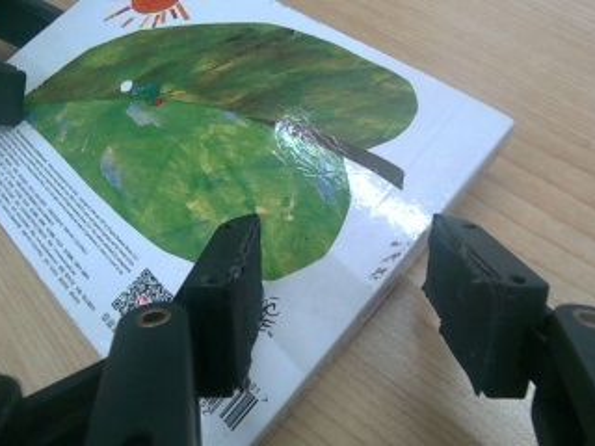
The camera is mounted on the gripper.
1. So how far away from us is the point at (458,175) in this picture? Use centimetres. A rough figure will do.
10 cm
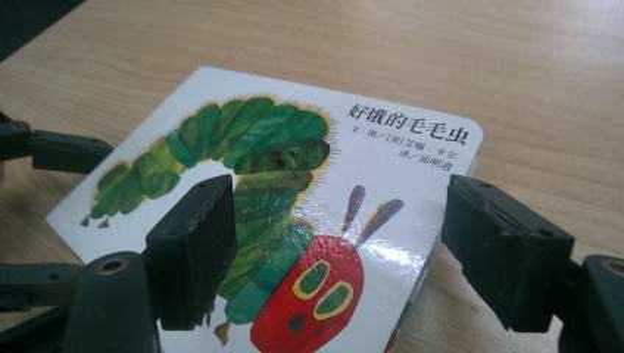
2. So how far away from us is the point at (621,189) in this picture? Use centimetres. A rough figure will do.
12 cm
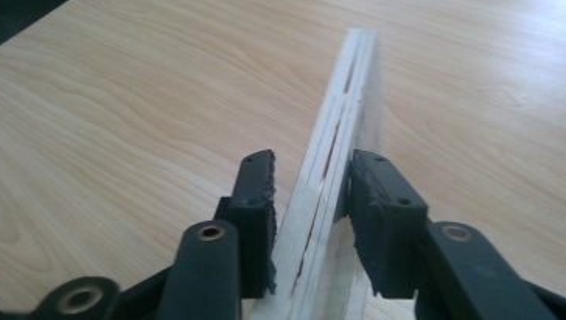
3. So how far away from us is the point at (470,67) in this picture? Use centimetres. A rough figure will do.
28 cm
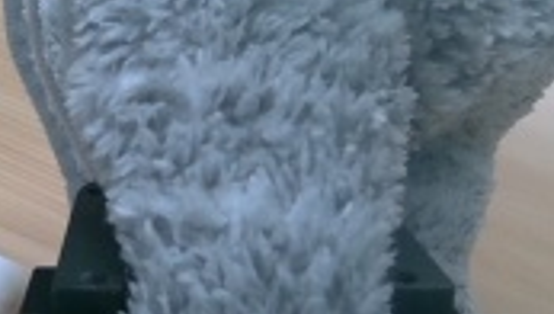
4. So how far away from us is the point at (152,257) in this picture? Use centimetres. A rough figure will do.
7 cm
